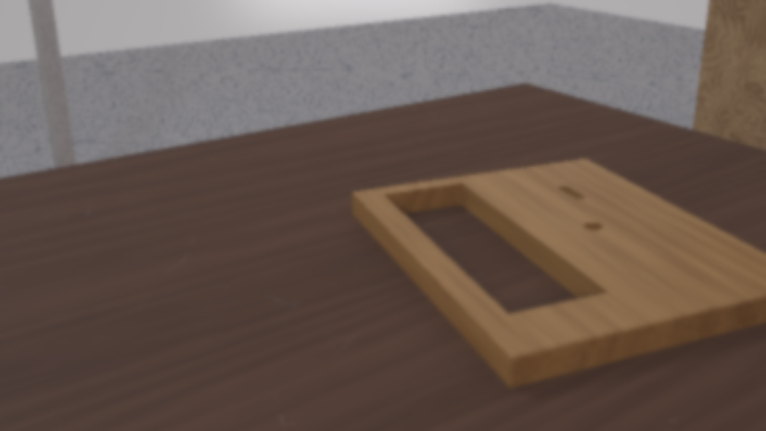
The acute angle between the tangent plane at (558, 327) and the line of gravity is 90°.
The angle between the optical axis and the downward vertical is 67°.
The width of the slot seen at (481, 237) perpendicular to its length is 3 centimetres.
